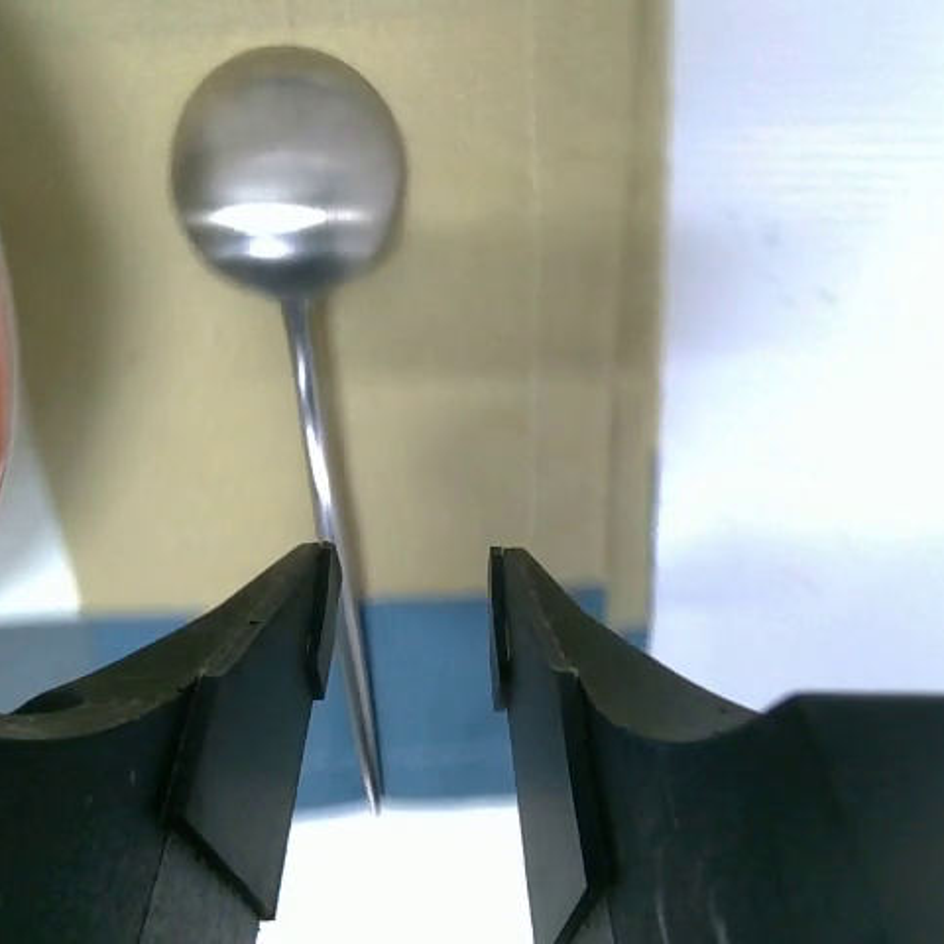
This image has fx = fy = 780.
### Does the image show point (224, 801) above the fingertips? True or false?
false

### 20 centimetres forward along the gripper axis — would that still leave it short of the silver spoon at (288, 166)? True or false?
false

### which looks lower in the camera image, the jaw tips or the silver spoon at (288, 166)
the jaw tips

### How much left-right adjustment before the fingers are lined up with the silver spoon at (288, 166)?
left 2.7 centimetres

